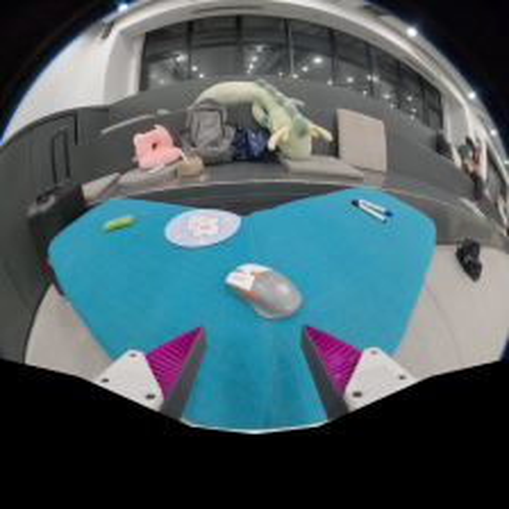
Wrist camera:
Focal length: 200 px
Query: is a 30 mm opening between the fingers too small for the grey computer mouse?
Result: Yes.
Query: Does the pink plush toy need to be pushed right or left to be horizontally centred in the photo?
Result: Right.
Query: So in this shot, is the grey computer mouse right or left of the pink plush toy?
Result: Right.
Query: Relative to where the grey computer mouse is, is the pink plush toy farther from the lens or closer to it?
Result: Farther.
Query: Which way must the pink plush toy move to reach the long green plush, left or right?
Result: Right.
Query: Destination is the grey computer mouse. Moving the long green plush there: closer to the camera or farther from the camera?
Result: Closer.
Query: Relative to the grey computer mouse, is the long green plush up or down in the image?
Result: Up.
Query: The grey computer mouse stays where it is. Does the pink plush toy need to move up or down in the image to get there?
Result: Down.
